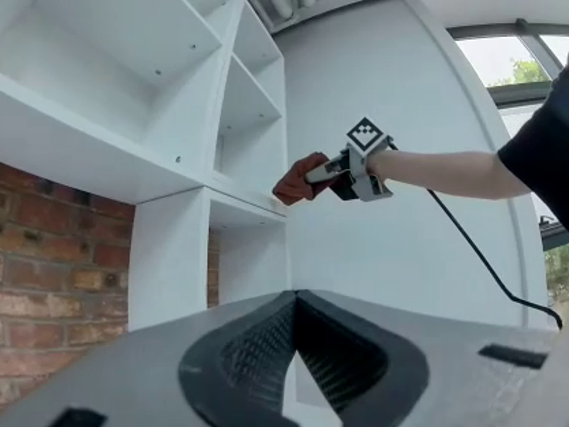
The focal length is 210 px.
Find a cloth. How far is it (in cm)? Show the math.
Location: (291, 191)
Opposite edges: (292, 165), (317, 196)
Apparent size = √((317 - 292)² + (196 - 165)²) = 40 px
Physical size ≈ 8.8 cm
Distance = focal length × physical size / apparent size = 210 × 8.8 / 40 = 46.2 cm
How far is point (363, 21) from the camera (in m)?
1.09
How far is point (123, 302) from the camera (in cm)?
37.2
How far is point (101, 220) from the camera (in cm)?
36.8
